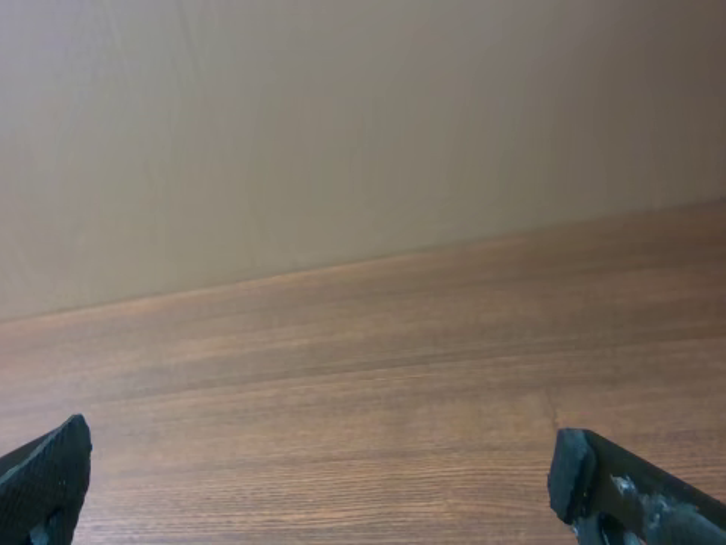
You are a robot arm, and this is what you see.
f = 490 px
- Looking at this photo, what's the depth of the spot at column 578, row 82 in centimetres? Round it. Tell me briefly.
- Maybe 53 cm.
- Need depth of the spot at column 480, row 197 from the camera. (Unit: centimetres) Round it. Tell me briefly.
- That's 60 cm.
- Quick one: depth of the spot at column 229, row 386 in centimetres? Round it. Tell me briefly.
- I'd estimate 44 cm.
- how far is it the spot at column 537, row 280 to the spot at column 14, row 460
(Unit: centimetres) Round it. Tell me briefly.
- Just about 49 cm.
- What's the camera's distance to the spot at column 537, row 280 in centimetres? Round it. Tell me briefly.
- The camera is 50 cm from the spot at column 537, row 280.
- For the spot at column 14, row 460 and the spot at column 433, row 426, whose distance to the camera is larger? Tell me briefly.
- The farther one is the spot at column 433, row 426.
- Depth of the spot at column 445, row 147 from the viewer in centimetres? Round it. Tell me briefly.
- I'd estimate 57 cm.
